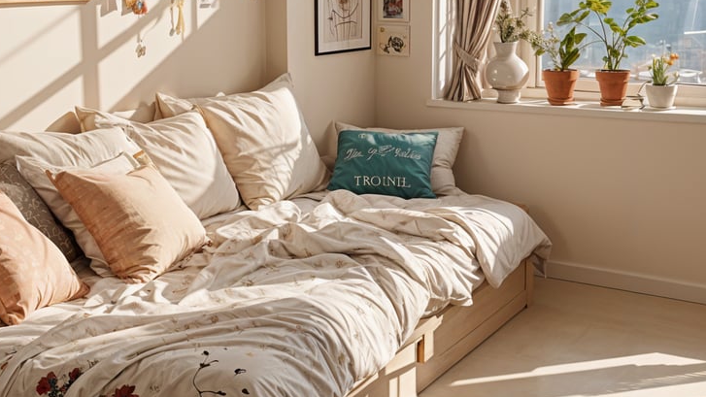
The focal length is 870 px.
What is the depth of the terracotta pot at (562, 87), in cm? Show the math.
Edges: (542, 74), (579, 74)
Real size ≈ 17.9 cm
Apparent size = 579 - 542 = 37 px
Depth = focal length * real size / apparent size = 870 * 17.9 / 37 = 420.9 cm
